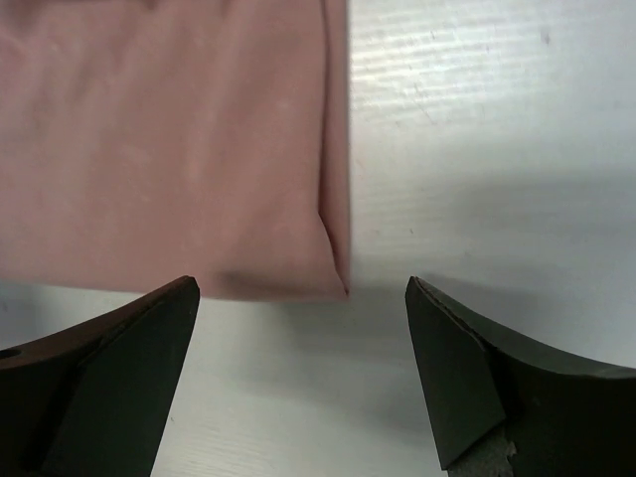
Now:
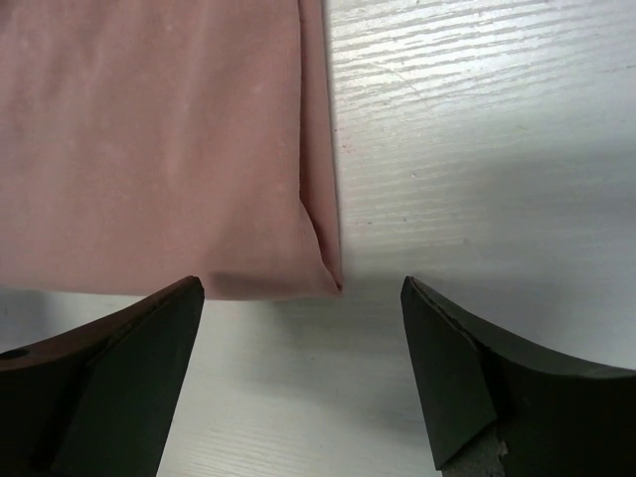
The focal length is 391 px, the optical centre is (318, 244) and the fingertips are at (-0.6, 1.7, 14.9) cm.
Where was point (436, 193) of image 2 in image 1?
[441, 208]
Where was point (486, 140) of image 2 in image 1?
[487, 162]
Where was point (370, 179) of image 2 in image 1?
[380, 193]
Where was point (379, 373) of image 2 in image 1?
[380, 375]
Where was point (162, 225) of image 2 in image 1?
[181, 226]
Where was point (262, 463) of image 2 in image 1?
[260, 462]
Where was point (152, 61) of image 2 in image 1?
[181, 72]
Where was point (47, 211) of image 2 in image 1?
[63, 208]
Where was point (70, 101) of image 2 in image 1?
[95, 105]
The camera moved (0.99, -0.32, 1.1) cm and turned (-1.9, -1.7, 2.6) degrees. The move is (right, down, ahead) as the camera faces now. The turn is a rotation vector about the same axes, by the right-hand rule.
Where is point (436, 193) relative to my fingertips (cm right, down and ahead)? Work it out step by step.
Same point in image 1: (441, 208)
Lens distortion: small
Corrected for the turn = (441, 208) rotated by (1.9, 1.7, -2.6) degrees = (452, 189)
Shift in x = 452 - 436 = 16 px
Pixels from centre = 452 - 318 = 134 px
Depth = (focal length * move right - pixels from centre * move ahead) / shift = (391 * 0.99 - 134 * 1.1) / 16 = (387.09 - 147.4) / 16 = 239.69 / 16 = 15.0 cm
Right of the camera = (x - centre x) * depth / focal length = (436 - 318) * 15.0 / 391 = 4.5 cm
Down from the camera = (y - centre y) * depth / focal length = (193 - 244) * 15.0 / 391 = -2.0 cm
Offset = (right, down, depth) - fingertips = (4.5, -2.0, 15.0) - (-0.6, 1.7, 14.9) = (5.1, -3.7, 0.1) cm
Between the fingers? no
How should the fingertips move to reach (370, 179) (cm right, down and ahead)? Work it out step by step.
Same point in image 1: (380, 193)
Lens distortion: small
Corrected for the turn = (380, 193) rotated by (1.9, 1.7, -2.6) degrees = (390, 176)
Shift in x = 390 - 370 = 20 px
Pixels from centre = 390 - 318 = 72 px
Depth = (focal length * move right - pixels from centre * move ahead) / shift = (391 * 0.99 - 72 * 1.1) / 20 = (387.09 - 79.2) / 20 = 307.89 / 20 = 15.4 cm
Right of the camera = (x - centre x) * depth / focal length = (370 - 318) * 15.4 / 391 = 2.0 cm
Down from the camera = (y - centre y) * depth / focal length = (179 - 244) * 15.4 / 391 = -2.6 cm
Offset = (right, down, depth) - fingertips = (2.0, -2.6, 15.4) - (-0.6, 1.7, 14.9) = (2.6, -4.3, 0.5) cm
Between the fingers? no
